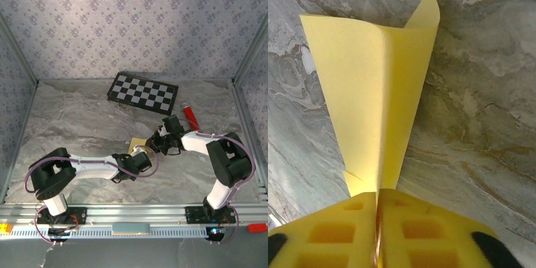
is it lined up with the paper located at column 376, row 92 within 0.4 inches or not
No
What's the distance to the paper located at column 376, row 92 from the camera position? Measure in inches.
5 inches
